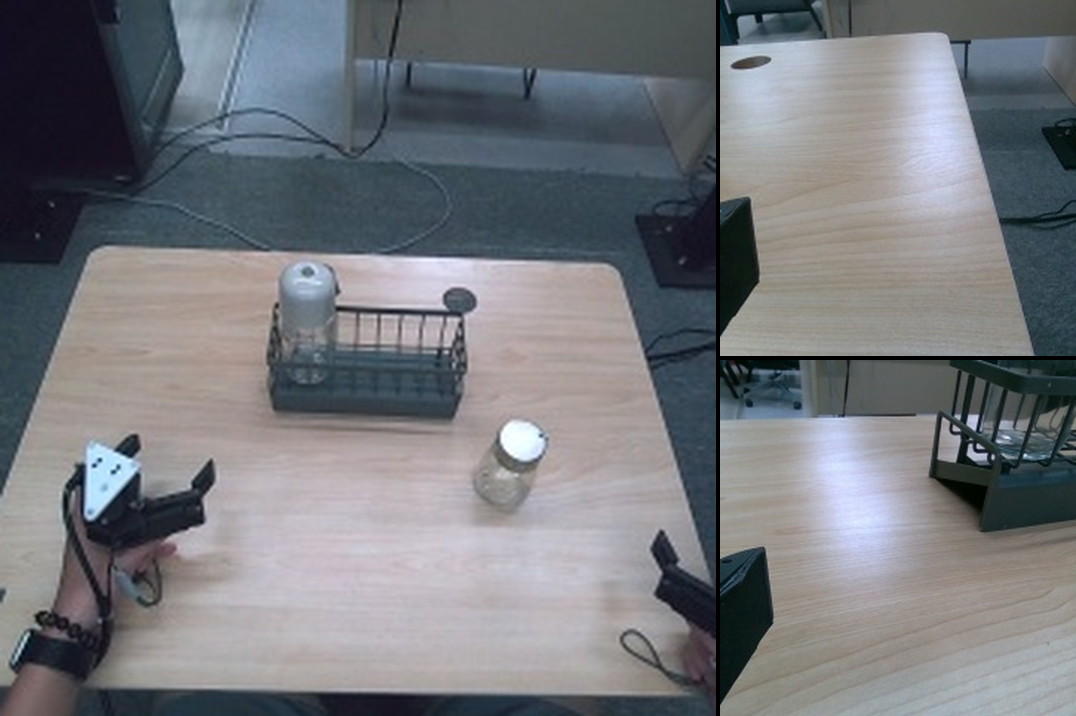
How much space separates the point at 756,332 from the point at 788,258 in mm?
40

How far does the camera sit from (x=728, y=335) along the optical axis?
0.147 m

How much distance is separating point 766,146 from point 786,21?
369.1cm

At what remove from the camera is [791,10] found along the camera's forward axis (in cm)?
303.9

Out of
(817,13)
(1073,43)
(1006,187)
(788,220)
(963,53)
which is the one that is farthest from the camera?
(817,13)

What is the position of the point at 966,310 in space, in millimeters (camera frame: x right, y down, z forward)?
(29, 56, 149)

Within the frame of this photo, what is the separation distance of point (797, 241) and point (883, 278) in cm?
5.3

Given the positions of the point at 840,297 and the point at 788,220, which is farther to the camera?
the point at 788,220

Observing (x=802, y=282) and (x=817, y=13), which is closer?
(x=802, y=282)

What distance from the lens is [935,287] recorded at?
0.524 ft

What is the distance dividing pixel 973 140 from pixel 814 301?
15.9 centimetres

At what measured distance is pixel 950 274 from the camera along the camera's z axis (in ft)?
0.540

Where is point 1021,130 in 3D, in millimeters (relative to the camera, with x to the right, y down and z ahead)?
(531, -205, 1542)

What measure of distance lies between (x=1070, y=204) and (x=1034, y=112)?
2.150ft

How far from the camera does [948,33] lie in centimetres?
155.4

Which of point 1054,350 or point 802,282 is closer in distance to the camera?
point 802,282

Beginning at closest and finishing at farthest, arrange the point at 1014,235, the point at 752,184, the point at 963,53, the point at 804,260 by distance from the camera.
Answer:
the point at 804,260, the point at 752,184, the point at 1014,235, the point at 963,53

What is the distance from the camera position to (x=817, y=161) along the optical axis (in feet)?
0.825

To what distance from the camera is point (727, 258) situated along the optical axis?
2.98 inches

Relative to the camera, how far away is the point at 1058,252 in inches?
39.28

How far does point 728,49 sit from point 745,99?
0.661ft

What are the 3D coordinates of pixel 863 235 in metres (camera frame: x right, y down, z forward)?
(-0.018, 0.031, 0.190)

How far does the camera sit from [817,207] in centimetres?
21.1
